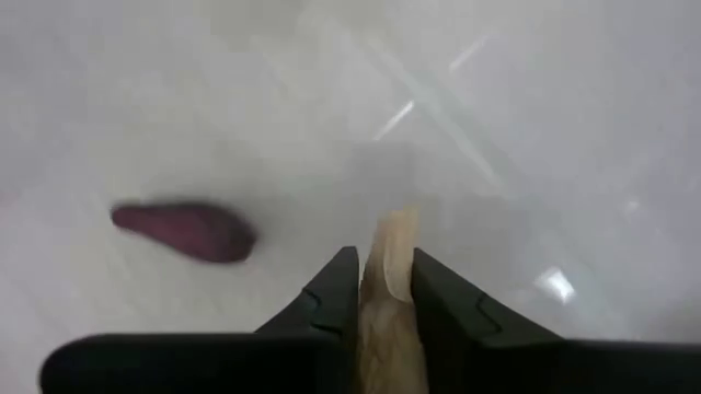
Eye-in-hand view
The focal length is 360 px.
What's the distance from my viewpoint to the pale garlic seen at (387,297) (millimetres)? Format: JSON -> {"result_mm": 86}
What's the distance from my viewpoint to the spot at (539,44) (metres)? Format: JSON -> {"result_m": 0.140}
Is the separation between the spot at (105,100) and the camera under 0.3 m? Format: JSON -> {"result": true}
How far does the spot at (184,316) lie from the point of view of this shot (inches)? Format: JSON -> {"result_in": 6.3}
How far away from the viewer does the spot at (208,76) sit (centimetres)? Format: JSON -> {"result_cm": 15.0}
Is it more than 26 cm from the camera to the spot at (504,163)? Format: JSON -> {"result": false}
